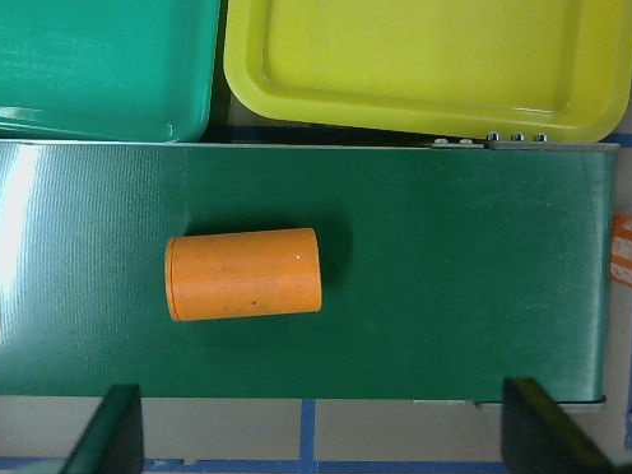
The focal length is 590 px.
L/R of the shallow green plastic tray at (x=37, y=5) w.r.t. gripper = left
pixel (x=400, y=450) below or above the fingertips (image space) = below
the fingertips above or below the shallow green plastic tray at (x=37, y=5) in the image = below
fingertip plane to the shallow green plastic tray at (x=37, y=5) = 254 millimetres
